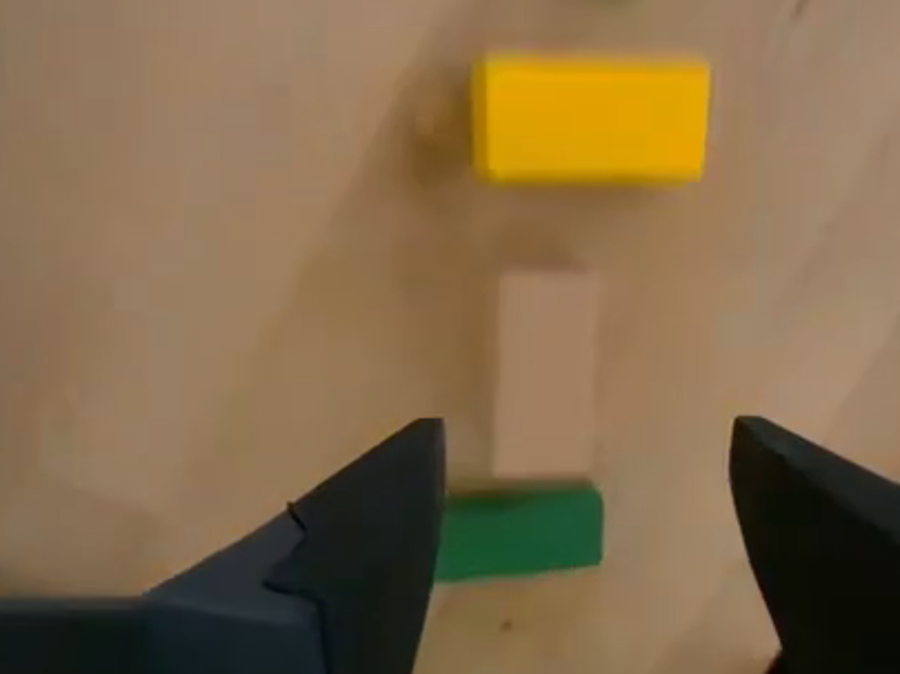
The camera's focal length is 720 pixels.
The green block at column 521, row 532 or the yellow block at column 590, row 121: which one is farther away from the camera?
The green block

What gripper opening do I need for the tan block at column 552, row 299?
3.6 centimetres

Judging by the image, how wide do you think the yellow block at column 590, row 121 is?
3.3 centimetres

